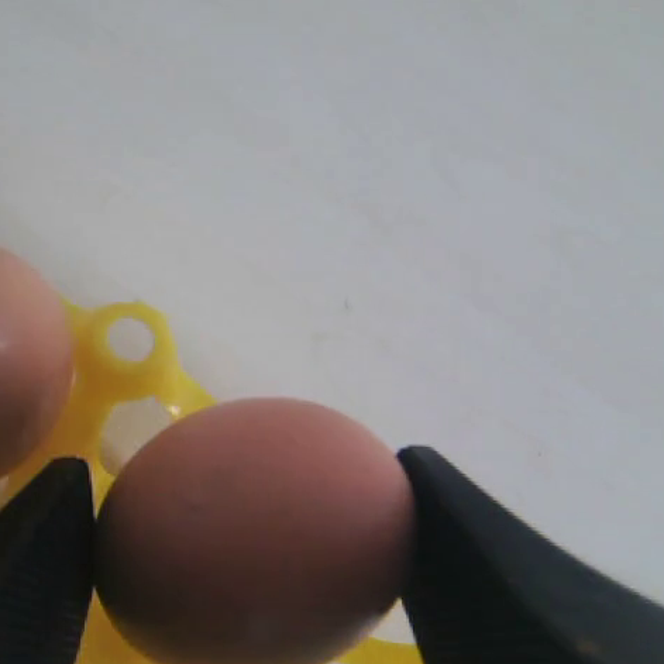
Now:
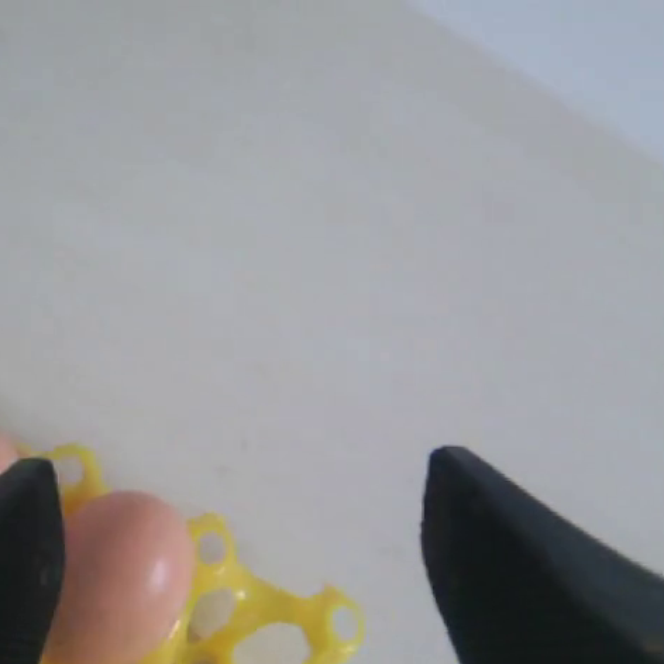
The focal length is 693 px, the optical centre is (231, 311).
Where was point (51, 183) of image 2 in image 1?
out of view
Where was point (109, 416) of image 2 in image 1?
[176, 273]
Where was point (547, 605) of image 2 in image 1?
on the gripper
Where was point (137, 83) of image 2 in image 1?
out of view
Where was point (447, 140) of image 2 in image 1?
out of view
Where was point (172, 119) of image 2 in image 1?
out of view
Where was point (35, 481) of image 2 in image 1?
on the gripper
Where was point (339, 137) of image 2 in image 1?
out of view
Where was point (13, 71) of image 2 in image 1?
out of view
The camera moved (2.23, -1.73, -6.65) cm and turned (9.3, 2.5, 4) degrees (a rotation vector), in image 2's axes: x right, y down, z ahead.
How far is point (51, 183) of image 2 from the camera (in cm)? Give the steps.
Same point in image 1: out of view, so can't triangulate
Depth ≈ 28.6 cm
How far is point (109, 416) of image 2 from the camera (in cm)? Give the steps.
Same point in image 1: (176, 273)
Lens distortion: small
Corrected for the turn = (176, 273) rotated by (-9.3, -2.5, -4) degrees = (146, 391)
Disparity in x = 146 − 109 = 37 px
Pixels from centre = 146 − 231 = -85 px
Depth = (focal length × move right − pixels from centre × move ahead) ÷ disparity = (693 × 2.23 − (-85) × (-6.65)) ÷ 37 = (1545.39 − 565.25) ÷ 37 = 980.14 ÷ 37 = 26.5 cm
